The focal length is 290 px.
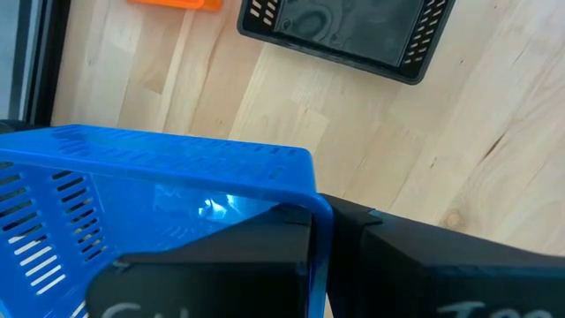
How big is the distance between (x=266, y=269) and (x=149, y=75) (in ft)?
1.157

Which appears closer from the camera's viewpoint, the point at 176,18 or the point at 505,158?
the point at 505,158

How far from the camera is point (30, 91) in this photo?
352 mm

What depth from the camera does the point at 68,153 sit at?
10.3 centimetres

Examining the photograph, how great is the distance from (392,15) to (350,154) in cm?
13.7

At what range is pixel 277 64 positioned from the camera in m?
0.298

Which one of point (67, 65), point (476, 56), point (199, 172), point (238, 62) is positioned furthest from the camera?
point (67, 65)

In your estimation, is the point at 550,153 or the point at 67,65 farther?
the point at 67,65

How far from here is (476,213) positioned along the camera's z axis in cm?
28.2

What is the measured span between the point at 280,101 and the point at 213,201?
0.551ft

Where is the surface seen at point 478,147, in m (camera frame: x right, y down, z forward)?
(0.186, -0.014, 0.271)

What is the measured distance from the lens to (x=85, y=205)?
169 mm

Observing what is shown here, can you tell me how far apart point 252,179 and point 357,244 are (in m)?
0.038

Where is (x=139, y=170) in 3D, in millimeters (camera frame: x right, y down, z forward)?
(-46, 3, 90)

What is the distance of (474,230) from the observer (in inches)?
11.22

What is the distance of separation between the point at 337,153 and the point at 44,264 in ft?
0.807

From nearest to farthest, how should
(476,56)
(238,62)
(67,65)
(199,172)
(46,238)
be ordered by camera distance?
(199,172), (46,238), (476,56), (238,62), (67,65)

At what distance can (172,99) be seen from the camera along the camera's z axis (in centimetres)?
33.0

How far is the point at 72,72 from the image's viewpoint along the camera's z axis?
0.354 m

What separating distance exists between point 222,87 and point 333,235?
26.9 centimetres

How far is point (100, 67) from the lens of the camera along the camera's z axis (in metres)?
0.344

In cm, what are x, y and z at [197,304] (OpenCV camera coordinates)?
(-1.1, 1.9, 3.7)
